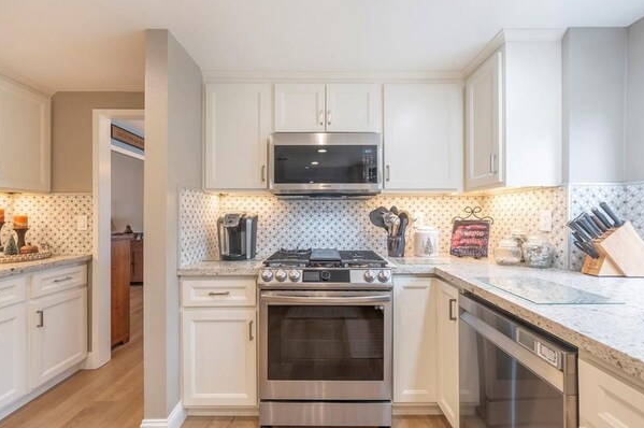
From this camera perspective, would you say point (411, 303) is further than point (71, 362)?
No

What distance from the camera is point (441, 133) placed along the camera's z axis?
2273 mm

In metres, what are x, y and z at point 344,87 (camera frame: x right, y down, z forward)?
(0.16, -0.90, 2.25)

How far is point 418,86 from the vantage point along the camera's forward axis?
89.4 inches

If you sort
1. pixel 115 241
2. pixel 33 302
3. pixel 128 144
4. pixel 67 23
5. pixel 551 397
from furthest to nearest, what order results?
1. pixel 128 144
2. pixel 115 241
3. pixel 33 302
4. pixel 67 23
5. pixel 551 397

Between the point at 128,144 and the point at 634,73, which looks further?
the point at 128,144

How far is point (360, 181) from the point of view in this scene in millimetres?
2175

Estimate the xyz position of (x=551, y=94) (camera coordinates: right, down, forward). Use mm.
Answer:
(1332, -696, 1839)

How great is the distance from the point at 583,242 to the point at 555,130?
2.16ft

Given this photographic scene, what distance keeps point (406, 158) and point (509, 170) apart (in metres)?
0.66

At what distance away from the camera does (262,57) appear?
6.71 feet

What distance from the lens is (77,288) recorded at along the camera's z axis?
2.47 meters

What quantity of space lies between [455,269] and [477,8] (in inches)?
53.9

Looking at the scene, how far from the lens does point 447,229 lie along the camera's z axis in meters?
2.55

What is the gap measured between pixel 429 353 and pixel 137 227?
590 cm

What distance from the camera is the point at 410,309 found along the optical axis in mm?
1897

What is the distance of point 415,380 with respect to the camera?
1.89 metres

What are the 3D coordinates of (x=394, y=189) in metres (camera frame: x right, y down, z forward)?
(0.52, -0.17, 2.27)

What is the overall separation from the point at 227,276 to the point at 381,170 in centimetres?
125

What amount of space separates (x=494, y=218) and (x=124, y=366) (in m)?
3.25

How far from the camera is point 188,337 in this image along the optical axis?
187 centimetres

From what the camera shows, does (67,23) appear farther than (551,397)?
Yes

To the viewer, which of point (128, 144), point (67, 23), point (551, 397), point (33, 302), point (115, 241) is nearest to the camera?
point (551, 397)
